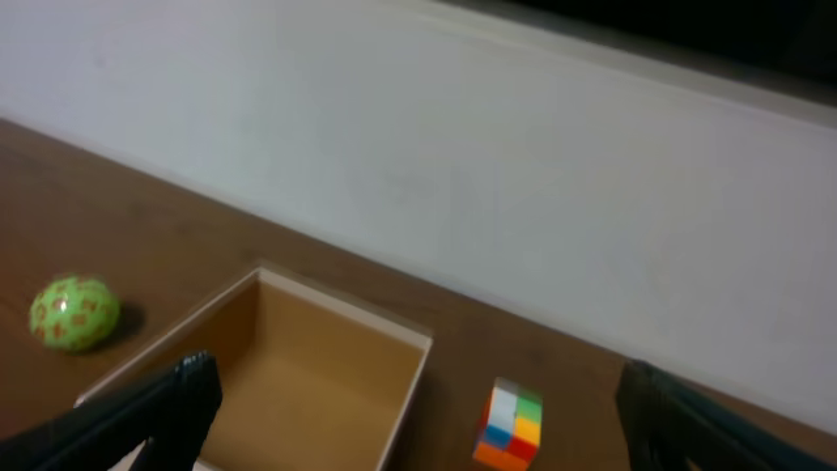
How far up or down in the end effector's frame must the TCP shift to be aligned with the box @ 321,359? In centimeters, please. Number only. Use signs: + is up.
-22.4
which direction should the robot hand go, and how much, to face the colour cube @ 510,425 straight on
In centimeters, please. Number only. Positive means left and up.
-8.6, -24.7
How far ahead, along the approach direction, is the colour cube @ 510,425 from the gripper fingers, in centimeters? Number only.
20.6
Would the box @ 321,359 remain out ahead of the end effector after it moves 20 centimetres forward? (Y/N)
Y
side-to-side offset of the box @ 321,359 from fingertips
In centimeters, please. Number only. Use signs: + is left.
+9.7
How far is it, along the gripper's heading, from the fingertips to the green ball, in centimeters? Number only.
23.5
